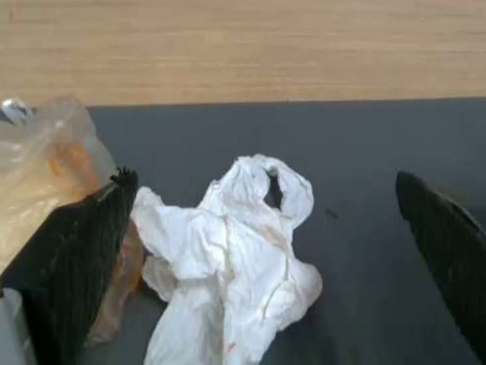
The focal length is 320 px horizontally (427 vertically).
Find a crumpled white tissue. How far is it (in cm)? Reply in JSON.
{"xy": [229, 275], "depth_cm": 13.4}
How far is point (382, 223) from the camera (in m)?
0.193
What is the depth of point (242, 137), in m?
0.224
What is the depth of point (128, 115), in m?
0.224
